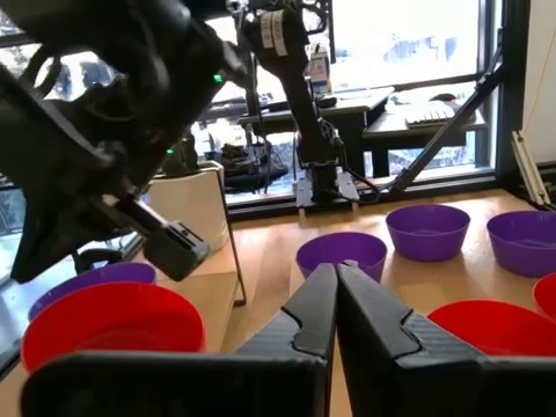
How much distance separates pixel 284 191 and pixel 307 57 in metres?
0.382

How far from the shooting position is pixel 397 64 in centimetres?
295.3

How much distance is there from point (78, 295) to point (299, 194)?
0.539m

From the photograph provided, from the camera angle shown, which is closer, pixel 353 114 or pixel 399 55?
pixel 353 114

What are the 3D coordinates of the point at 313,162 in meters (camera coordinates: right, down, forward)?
(0.068, -0.087, 0.711)

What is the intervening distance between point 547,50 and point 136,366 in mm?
853

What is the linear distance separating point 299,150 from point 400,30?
2.713 metres

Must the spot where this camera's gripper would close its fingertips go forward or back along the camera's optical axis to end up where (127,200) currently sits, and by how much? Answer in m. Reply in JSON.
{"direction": "forward", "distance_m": 0.122}

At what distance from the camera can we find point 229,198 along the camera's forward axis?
2.842ft

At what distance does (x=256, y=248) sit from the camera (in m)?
0.649

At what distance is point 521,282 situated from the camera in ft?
1.417

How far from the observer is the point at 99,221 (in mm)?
223

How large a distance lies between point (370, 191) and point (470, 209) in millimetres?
194

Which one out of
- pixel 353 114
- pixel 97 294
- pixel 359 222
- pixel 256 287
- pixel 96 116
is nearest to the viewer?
pixel 96 116

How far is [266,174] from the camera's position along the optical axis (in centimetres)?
279.0

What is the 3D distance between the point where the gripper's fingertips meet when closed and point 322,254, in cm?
42.5

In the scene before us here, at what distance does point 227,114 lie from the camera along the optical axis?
317.0 cm

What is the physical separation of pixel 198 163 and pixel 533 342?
21.06 inches

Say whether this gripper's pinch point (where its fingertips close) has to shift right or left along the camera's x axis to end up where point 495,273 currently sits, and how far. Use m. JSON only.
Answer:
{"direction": "right", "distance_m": 0.259}

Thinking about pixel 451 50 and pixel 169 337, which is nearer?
pixel 169 337

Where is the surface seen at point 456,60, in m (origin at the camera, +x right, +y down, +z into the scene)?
(1.438, -1.187, 2.923)

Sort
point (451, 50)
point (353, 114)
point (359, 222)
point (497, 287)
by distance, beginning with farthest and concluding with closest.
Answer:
point (451, 50) → point (353, 114) → point (359, 222) → point (497, 287)

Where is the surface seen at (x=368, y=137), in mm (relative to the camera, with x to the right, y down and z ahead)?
(279, -217, 1133)

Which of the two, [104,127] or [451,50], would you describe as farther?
[451,50]

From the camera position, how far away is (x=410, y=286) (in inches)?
18.26

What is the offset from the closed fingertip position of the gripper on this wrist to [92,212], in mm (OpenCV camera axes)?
(-122, -18, 111)

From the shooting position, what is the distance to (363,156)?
3.845 ft
